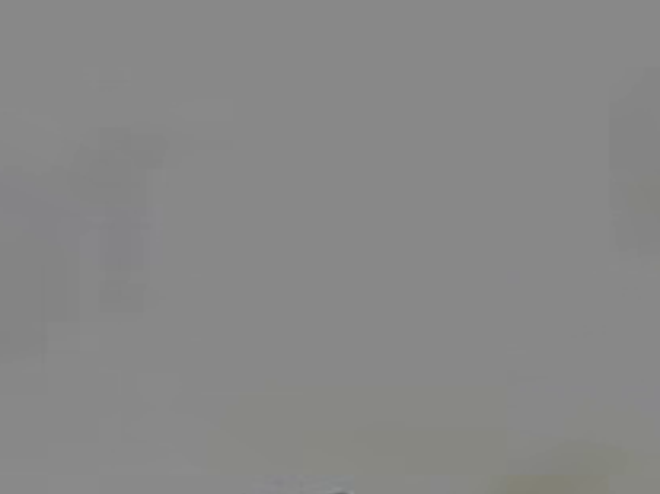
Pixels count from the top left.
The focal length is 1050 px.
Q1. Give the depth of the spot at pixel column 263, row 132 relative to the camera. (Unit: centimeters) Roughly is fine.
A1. Roughly 56 cm.

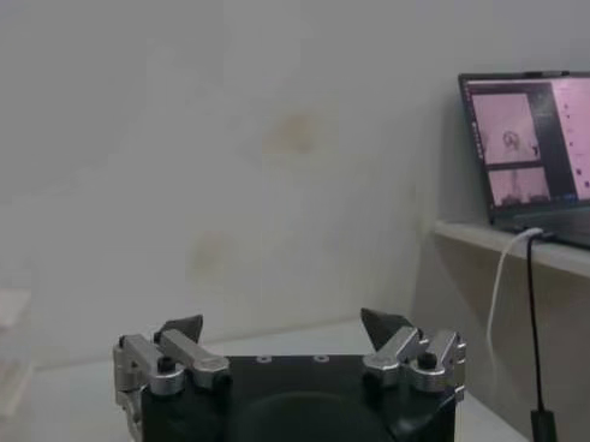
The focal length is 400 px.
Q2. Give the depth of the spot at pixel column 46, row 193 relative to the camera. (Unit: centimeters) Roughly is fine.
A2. Roughly 53 cm.

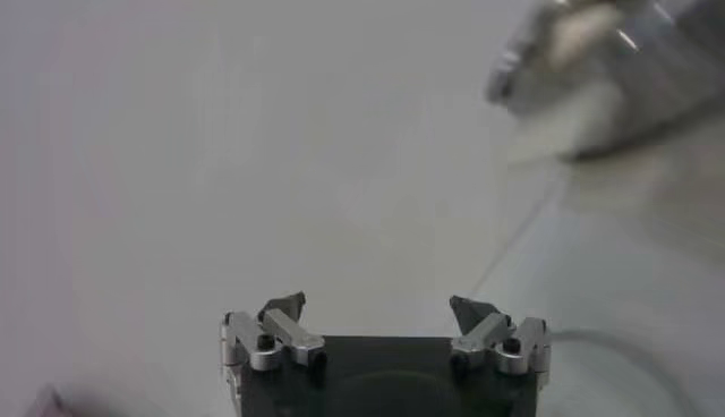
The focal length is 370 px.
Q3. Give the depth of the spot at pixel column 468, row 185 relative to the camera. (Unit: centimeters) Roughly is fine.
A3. Roughly 57 cm.

